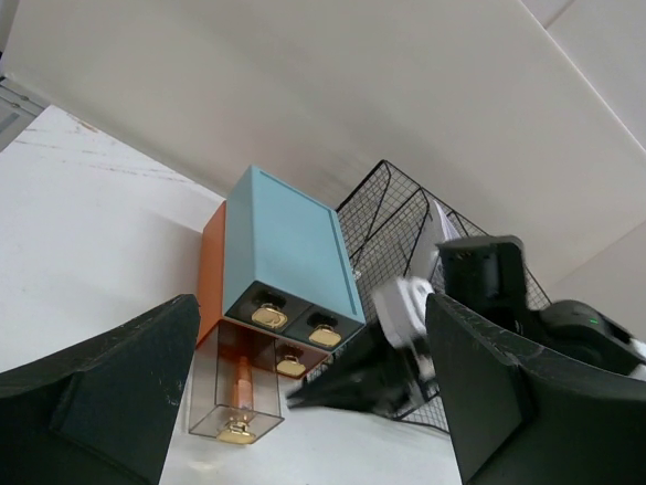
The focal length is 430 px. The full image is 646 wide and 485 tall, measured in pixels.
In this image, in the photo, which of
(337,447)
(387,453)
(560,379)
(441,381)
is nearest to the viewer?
(560,379)

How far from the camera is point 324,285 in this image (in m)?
0.532

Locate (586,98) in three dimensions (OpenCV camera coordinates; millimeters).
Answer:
(467, -254, 762)

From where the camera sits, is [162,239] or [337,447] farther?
[162,239]

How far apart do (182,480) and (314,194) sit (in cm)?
54.9

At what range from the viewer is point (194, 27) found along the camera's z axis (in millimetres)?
640

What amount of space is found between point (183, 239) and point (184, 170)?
180 millimetres

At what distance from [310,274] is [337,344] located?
98mm

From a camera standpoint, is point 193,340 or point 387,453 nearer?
point 193,340

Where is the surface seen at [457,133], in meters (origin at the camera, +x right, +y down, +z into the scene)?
(0.243, -0.197, 0.784)

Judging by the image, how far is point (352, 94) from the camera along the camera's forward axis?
724 mm

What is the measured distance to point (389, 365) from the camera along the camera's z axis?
320 mm

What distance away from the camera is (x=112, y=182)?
0.633 metres

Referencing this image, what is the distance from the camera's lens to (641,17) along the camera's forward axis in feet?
2.262

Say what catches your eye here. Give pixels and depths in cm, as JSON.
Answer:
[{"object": "box", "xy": [284, 249], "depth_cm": 53.0}]

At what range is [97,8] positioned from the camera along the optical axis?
0.615 metres

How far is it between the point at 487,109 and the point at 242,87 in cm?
42.2

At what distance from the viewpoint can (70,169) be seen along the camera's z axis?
1.957 ft
